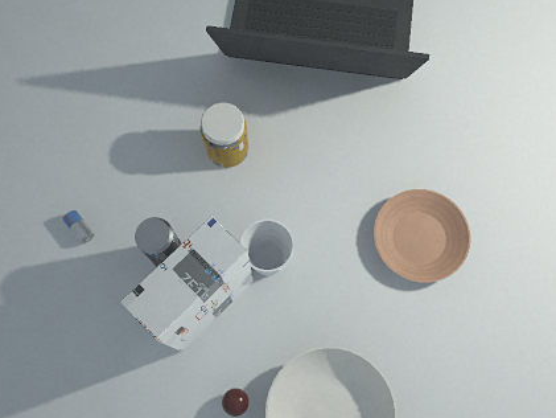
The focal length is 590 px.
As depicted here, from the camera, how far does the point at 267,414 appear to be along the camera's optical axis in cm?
83.2

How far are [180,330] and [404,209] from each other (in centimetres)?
41.3

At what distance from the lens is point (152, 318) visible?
0.71 m

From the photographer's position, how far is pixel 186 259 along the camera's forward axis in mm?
727

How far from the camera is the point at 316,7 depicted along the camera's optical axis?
41.99 inches

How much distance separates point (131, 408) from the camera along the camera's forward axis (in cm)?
87.5

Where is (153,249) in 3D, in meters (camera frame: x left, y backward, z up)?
(0.170, -0.809, -0.056)

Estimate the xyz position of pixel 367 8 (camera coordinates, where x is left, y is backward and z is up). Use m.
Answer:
(-0.159, -1.066, 0.355)

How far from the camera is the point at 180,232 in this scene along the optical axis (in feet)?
3.13

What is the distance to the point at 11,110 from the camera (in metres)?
1.02

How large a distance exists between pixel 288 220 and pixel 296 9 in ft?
1.27

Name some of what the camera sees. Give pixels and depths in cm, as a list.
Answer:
- bowl (330, 416): 86.9 cm
- cup (268, 245): 94.6 cm
- can (156, 240): 81.3 cm
- plate (421, 236): 95.2 cm

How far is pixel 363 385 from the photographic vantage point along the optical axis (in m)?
0.87

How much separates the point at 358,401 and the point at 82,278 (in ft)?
1.53
